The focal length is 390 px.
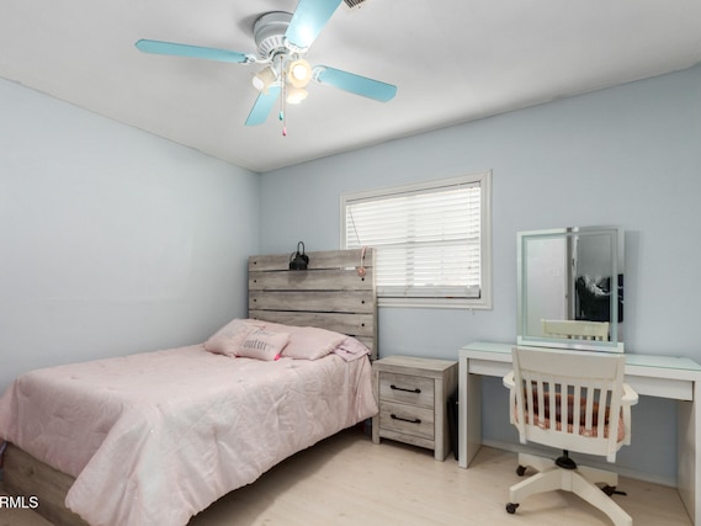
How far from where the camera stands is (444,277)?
326cm

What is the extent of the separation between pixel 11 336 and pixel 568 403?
3.35m

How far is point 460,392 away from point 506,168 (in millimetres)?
1679

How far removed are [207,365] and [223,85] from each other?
6.07 ft

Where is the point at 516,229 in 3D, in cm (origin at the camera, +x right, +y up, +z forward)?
(123, 25, 292)

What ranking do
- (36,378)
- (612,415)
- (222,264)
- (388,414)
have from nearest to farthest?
(612,415) → (36,378) → (388,414) → (222,264)

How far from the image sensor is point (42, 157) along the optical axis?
2597mm

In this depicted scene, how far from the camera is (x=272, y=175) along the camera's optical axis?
14.2 ft

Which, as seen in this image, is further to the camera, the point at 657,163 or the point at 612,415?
the point at 657,163

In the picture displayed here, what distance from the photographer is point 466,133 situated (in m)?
3.14

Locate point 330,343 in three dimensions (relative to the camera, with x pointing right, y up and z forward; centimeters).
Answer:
(-16, -63, 309)

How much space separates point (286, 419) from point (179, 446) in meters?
0.74

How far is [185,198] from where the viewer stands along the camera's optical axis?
3.58 metres

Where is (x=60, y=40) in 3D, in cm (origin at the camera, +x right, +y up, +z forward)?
(-153, 118, 204)

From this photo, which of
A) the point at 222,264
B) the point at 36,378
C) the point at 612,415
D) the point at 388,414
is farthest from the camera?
the point at 222,264

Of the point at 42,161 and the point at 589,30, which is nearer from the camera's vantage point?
the point at 589,30

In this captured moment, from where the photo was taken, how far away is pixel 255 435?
2.13 m

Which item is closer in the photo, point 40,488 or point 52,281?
point 40,488

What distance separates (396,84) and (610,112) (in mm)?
1429

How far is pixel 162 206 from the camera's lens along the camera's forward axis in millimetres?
3367

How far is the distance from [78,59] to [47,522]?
8.25ft

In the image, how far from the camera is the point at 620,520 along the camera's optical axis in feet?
6.28

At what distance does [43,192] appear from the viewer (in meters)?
2.60
